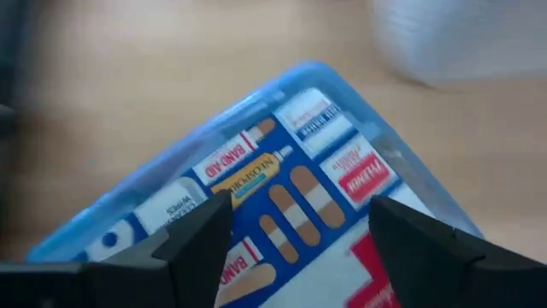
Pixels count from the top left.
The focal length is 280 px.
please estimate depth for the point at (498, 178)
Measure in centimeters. About 13.0 cm
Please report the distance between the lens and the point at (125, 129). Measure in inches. About 6.8 in
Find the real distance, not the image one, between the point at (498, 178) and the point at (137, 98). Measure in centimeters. About 20.5 cm
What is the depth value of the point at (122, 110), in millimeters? About 175 mm
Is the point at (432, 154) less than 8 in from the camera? Yes
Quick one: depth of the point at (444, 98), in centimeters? About 14.4 cm
